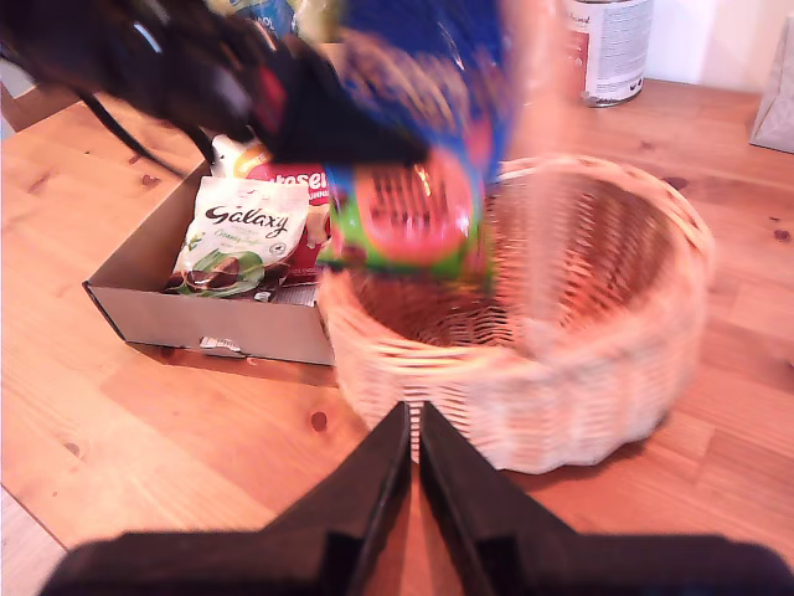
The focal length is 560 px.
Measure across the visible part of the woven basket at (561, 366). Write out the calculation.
Actual span ≈ 21.1 cm
Edges: (371, 425), (702, 222)
Span in pixels = √((702 − 371)² + (425 − 222)²) = 388 px
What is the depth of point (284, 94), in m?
0.25
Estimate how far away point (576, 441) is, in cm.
29.9
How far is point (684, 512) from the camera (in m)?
0.31
